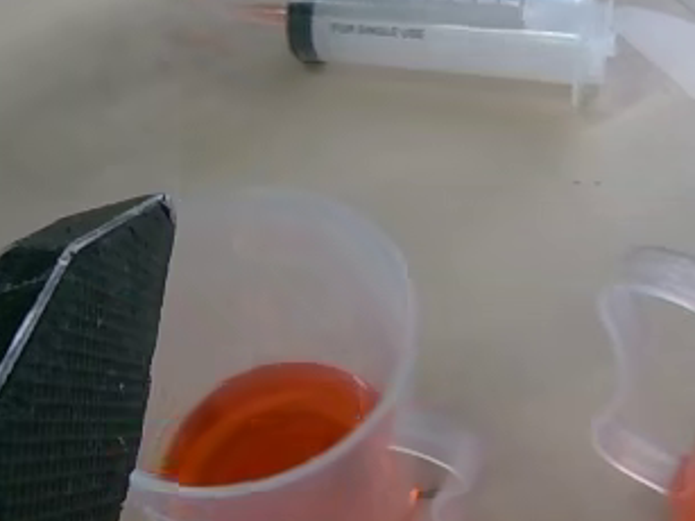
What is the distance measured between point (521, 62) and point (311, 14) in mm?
86

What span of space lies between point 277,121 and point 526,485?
0.169 m

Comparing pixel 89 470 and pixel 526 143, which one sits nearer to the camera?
pixel 89 470

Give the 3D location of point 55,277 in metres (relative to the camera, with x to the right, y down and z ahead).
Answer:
(-0.024, 0.001, 0.076)

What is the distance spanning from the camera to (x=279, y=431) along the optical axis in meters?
0.240

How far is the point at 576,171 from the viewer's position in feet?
1.030

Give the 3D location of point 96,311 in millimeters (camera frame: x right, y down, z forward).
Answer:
(-22, 4, 81)

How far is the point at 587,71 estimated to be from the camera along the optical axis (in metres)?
0.338

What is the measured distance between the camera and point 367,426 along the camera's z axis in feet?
0.629

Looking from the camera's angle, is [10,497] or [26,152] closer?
[10,497]

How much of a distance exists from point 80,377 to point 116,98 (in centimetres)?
30.5

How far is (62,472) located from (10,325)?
0.013m

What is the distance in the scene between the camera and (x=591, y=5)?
33.5 centimetres

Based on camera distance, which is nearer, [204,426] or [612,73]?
[204,426]

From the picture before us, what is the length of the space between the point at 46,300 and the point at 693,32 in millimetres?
348

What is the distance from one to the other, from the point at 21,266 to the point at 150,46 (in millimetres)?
322

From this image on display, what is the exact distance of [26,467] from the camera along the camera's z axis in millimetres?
69

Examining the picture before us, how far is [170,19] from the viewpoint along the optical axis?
1.285ft

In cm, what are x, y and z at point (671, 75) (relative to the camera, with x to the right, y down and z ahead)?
(12.7, -7.2, 34.3)

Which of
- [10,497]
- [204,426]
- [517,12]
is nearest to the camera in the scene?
[10,497]

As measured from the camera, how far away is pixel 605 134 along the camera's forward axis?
32.3 centimetres

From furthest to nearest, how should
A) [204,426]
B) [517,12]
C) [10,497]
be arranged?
[517,12] > [204,426] > [10,497]

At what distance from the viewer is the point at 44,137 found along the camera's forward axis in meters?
0.354
